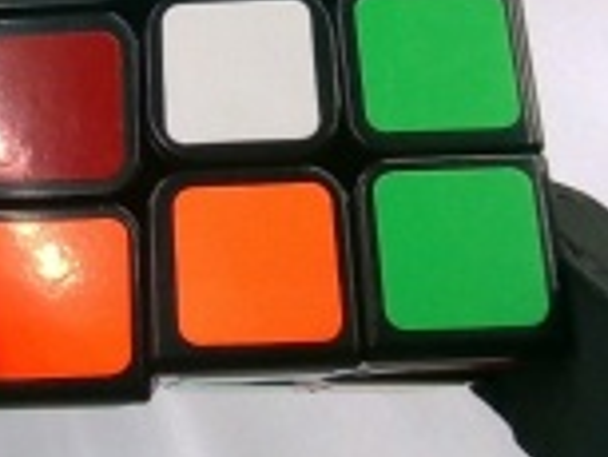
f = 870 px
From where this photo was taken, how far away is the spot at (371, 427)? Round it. I'd say 26 centimeters.
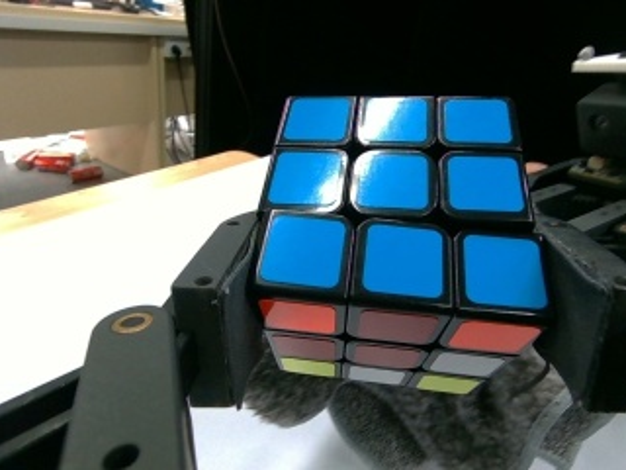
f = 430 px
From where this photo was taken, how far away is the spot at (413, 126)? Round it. I'd say 11 centimeters.
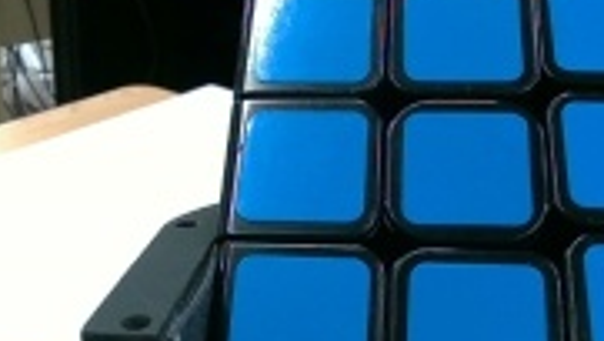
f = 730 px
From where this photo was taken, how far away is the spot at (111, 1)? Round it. I'd say 165 centimeters.
